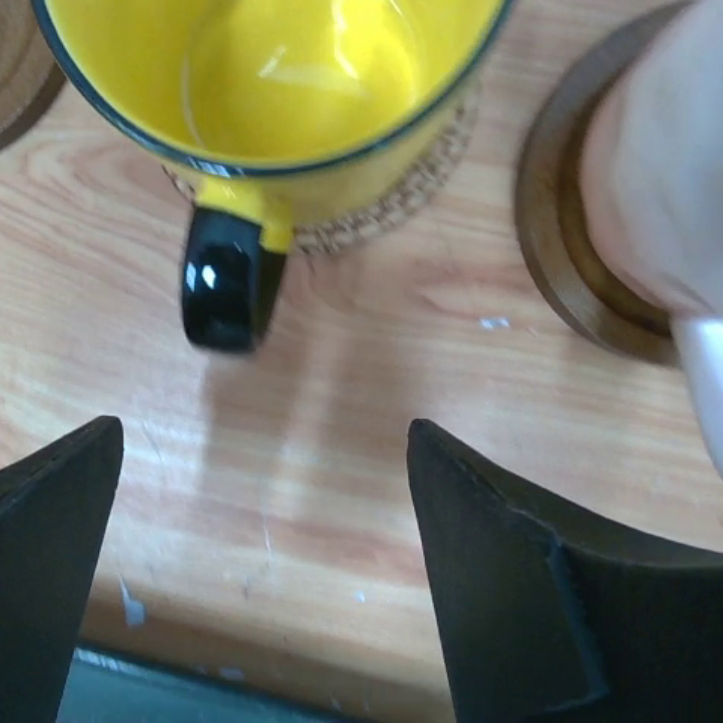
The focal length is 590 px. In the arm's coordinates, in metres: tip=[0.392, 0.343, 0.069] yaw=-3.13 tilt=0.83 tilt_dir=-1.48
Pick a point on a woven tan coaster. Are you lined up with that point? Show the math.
Woven tan coaster: at (420, 204)
Going straight down, the gripper lands at: (281, 409)
Offset right in the picture ≈ 0.045 m
Offset up in the picture ≈ 0.067 m
Picture right, in the arm's axes = (cos(yaw), sin(yaw)) = (cos(-3.13), sin(-3.13)) = (-1.000, -0.012)
Picture up, in the arm's axes = (-sin(yaw), cos(yaw)) = (0.012, -1.000)
Move = offset right × picture right + offset up × picture up = 0.045 × (-1.000, -0.012) + 0.067 × (0.012, -1.000) = (-0.044, -0.068) m
Goal = tip + move = (0.392, 0.343) + (-0.044, -0.068) = (0.348, 0.275) m
Length of the move = √((-0.044)² + (-0.068)²) = 0.081 m
Lined up (within 0.02 m)? 0.081 ≥ 0.02, so no
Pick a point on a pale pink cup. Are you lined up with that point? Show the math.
Pale pink cup: at (692, 151)
Going straight down, the gripper lands at: (281, 409)
Offset right in the picture ≈ 0.088 m
Offset up in the picture ≈ 0.061 m
Picture right, in the arm's axes = (cos(yaw), sin(yaw)) = (cos(-3.13), sin(-3.13)) = (-1.000, -0.012)
Picture up, in the arm's axes = (-sin(yaw), cos(yaw)) = (0.012, -1.000)
Move = offset right × picture right + offset up × picture up = 0.088 × (-1.000, -0.012) + 0.061 × (0.012, -1.000) = (-0.087, -0.062) m
Goal = tip + move = (0.392, 0.343) + (-0.087, -0.062) = (0.305, 0.281) m
Length of the move = √((-0.087)² + (-0.062)²) = 0.107 m
Lined up (within 0.02 m)? 0.107 ≥ 0.02, so no
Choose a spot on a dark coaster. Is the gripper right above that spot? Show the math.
Dark coaster: at (556, 226)
Going straight down, the gripper lands at: (281, 409)
Offset right in the picture ≈ 0.086 m
Offset up in the picture ≈ 0.058 m
Picture right, in the arm's axes = (cos(yaw), sin(yaw)) = (cos(-3.13), sin(-3.13)) = (-1.000, -0.012)
Picture up, in the arm's axes = (-sin(yaw), cos(yaw)) = (0.012, -1.000)
Move = offset right × picture right + offset up × picture up = 0.086 × (-1.000, -0.012) + 0.058 × (0.012, -1.000) = (-0.085, -0.059) m
Goal = tip + move = (0.392, 0.343) + (-0.085, -0.059) = (0.307, 0.284) m
Length of the move = √((-0.085)² + (-0.059)²) = 0.103 m
Lined up (within 0.02 m)? 0.103 ≥ 0.02, so no
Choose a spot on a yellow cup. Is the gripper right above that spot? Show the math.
Yellow cup: at (279, 77)
Going straight down, the gripper lands at: (281, 409)
Offset right in the picture ≈ 0.000 m
Offset up in the picture ≈ 0.107 m
Picture right, in the arm's axes = (cos(yaw), sin(yaw)) = (cos(-3.13), sin(-3.13)) = (-1.000, -0.012)
Picture up, in the arm's axes = (-sin(yaw), cos(yaw)) = (0.012, -1.000)
Move = offset right × picture right + offset up × picture up = 0.000 × (-1.000, -0.012) + 0.107 × (0.012, -1.000) = (0.001, -0.107) m
Goal = tip + move = (0.392, 0.343) + (0.001, -0.107) = (0.393, 0.236) m
Length of the move = √(0.001² + (-0.107)²) = 0.107 m
Lined up (within 0.02 m)? 0.107 ≥ 0.02, so no
